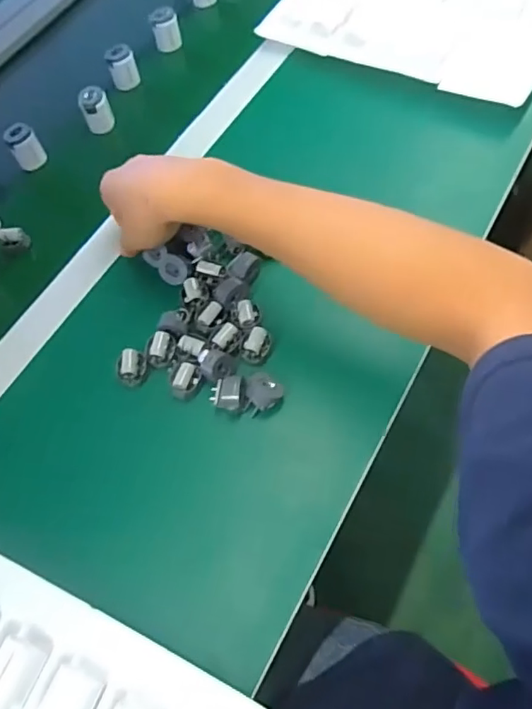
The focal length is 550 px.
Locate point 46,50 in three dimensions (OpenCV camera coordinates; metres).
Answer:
(-0.333, -0.462, 0.821)

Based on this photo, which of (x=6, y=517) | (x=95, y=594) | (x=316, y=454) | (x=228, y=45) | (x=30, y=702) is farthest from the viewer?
(x=228, y=45)

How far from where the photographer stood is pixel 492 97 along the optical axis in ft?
1.86

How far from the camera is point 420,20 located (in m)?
0.64

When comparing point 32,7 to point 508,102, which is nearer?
point 508,102

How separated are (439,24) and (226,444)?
541 millimetres

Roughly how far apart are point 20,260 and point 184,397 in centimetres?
25.4

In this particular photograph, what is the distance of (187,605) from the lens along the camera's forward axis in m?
0.57

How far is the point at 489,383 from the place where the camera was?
11.21 inches

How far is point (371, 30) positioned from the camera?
63.7 centimetres

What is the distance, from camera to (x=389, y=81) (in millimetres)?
600

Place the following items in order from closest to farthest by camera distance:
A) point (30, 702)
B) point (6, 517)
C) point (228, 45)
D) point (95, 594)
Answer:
point (30, 702) → point (6, 517) → point (95, 594) → point (228, 45)

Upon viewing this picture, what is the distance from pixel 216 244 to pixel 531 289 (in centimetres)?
28.3

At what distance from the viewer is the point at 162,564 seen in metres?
0.57

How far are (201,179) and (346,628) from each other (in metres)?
0.42

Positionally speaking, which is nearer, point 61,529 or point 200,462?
point 61,529

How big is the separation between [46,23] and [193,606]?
0.83 meters

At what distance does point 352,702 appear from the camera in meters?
0.43

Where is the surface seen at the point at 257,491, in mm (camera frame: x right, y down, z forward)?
(-10, 149, 604)

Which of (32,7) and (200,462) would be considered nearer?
(200,462)

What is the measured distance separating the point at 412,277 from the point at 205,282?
0.672 ft

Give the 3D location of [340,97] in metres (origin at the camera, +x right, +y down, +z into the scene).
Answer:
(0.082, -0.287, 0.608)

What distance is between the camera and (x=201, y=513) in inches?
23.06
